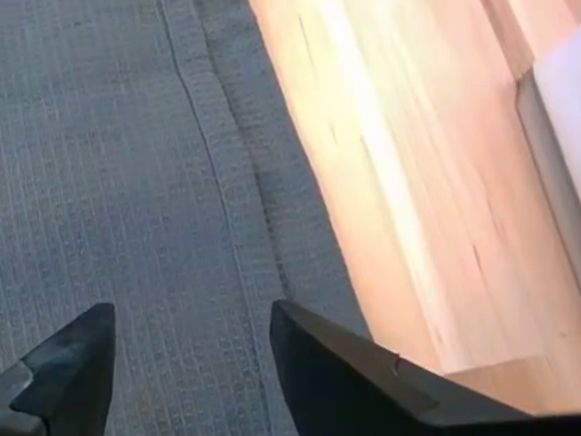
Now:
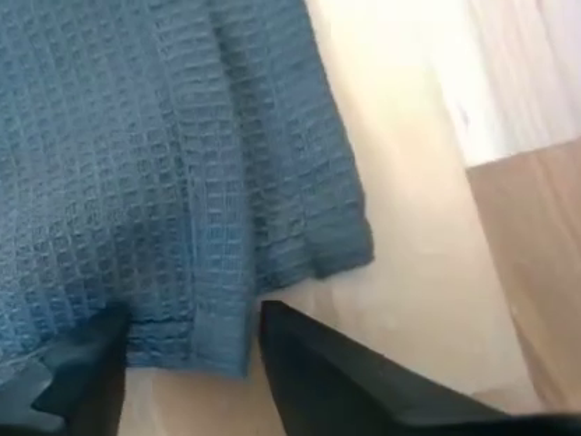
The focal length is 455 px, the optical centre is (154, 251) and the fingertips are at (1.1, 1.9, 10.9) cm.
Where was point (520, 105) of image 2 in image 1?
[473, 332]
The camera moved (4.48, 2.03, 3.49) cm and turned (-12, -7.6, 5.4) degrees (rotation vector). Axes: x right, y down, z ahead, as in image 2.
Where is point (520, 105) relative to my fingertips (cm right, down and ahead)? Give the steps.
Match in image 1: (473, 332)
Lens distortion: small
With the camera's turn undone = (473, 332) rotated by (12, 7.6, -5.4) degrees = (572, 203)
Shift in y = 203 - 105 = 98 px
Pixels from centre = 203 - 251 = -48 px
Depth = (focal length * move down - pixels from centre * move ahead) / shift = (455 * 2.03 - (-48) * 3.49) / 98 = (923.65 - (-167.52)) / 98 = 1091.17 / 98 = 11.1 cm
Right of the camera ~ 9.1 cm
Down from the camera ~ -3.6 cm
From the fingertips = (right, down, depth) - fingertips = (9.1, -3.6, 11.1) - (1.1, 1.9, 10.9) = (8.0, -5.5, 0.2) cm
Between the fingers? no
